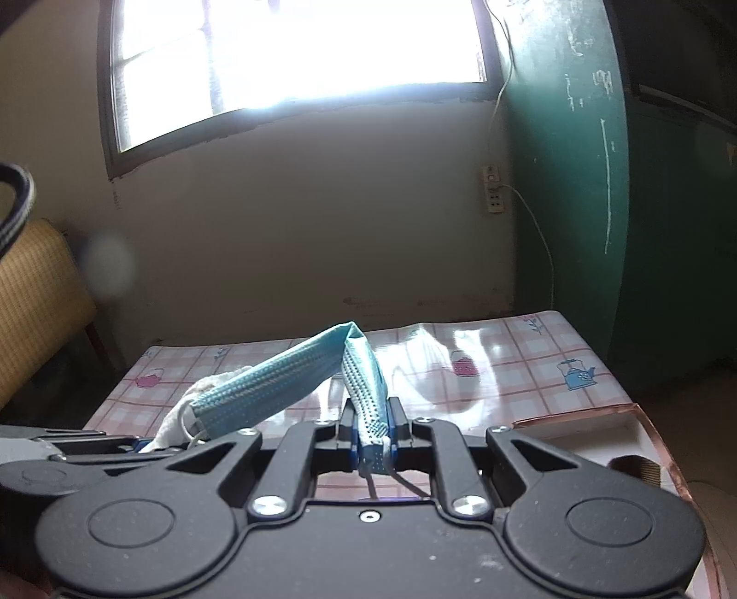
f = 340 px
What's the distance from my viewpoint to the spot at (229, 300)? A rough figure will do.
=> Roughly 44 in from the viewpoint.
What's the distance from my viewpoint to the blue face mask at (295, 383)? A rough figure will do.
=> Roughly 5 in from the viewpoint.
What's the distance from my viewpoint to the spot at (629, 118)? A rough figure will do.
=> Roughly 16 in from the viewpoint.
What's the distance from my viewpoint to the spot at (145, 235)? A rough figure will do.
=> Roughly 38 in from the viewpoint.
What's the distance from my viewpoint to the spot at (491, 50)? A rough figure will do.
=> Roughly 31 in from the viewpoint.
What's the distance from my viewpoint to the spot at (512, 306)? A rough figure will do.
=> Roughly 47 in from the viewpoint.
